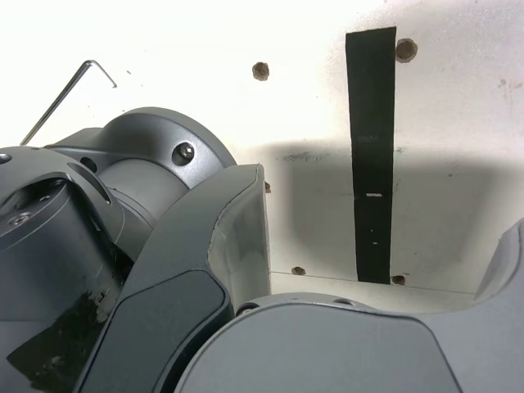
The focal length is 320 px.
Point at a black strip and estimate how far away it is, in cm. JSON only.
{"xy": [370, 49], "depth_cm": 13.5}
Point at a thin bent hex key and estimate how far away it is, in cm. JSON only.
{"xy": [88, 63], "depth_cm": 18.2}
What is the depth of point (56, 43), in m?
0.181
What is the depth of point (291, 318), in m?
0.059
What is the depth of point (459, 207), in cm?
16.2
